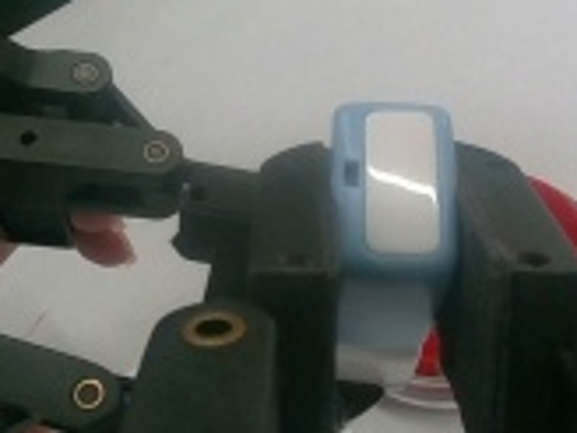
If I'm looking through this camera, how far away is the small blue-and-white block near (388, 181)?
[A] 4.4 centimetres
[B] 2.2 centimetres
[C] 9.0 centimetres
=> [C] 9.0 centimetres
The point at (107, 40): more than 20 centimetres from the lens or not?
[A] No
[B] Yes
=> [B] Yes
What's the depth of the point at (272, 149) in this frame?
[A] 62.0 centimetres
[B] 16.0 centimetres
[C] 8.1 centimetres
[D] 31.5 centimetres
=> [D] 31.5 centimetres
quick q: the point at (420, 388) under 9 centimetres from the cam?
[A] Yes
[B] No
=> [B] No
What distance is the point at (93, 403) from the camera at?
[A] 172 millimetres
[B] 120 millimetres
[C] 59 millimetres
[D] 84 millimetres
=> [B] 120 millimetres
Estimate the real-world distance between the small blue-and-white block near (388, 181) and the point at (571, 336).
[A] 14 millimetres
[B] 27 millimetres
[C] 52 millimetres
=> [B] 27 millimetres
